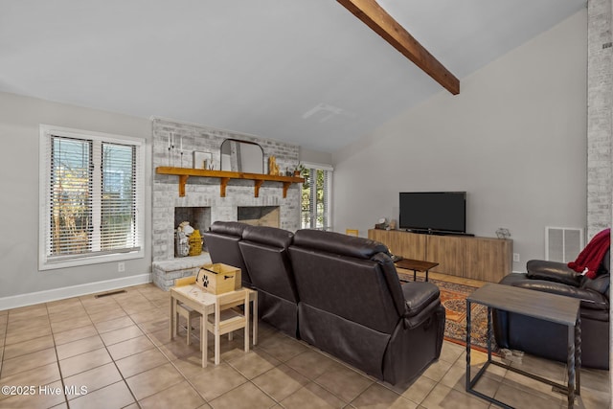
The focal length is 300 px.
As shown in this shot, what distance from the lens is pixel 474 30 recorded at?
4.28m

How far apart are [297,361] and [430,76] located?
15.0ft

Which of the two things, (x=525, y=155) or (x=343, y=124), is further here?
(x=343, y=124)

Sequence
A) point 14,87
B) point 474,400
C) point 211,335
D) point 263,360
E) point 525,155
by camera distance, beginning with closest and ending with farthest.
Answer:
point 474,400 < point 263,360 < point 211,335 < point 14,87 < point 525,155

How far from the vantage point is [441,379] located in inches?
85.1

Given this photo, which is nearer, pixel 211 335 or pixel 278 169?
pixel 211 335

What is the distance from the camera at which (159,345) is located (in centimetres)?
264

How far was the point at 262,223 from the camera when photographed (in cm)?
640

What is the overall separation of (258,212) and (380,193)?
2.71m

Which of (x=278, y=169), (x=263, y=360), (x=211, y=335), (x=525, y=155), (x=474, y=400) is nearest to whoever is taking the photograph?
(x=474, y=400)

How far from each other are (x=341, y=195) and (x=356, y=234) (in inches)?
44.2

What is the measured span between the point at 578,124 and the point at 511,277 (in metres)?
3.03

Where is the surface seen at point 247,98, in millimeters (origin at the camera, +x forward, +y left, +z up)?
(4617, 899, 1623)

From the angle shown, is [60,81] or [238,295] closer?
[238,295]

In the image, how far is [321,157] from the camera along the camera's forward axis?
7.37m

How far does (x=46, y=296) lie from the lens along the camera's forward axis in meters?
3.71

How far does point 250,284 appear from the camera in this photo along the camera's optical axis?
3.07 metres

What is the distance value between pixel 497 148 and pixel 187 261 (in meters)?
5.33

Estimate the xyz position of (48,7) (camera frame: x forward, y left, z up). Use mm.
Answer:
(2570, 2194, 1677)

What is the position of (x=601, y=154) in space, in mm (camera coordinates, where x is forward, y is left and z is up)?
(3980, -3889, 656)

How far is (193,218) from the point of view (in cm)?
539

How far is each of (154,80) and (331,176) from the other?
4.67 meters

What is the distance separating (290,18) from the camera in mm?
3369
